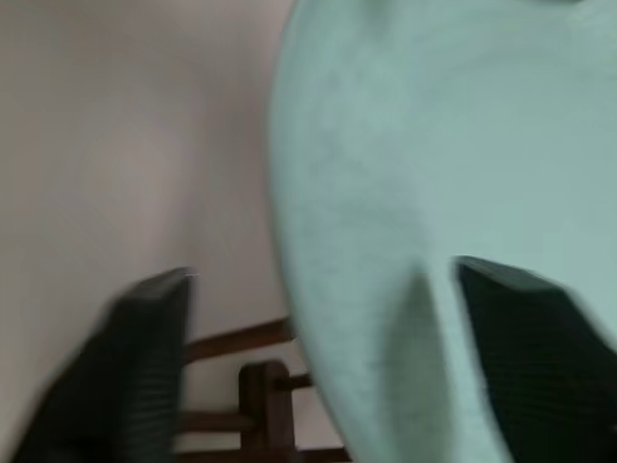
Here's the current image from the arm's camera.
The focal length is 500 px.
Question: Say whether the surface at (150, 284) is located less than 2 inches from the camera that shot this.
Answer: no

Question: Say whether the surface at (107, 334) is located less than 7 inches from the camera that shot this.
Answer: yes

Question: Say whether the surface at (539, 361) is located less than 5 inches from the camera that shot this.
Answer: yes

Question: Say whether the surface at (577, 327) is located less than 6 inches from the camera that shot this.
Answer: yes

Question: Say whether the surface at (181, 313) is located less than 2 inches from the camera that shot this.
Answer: no

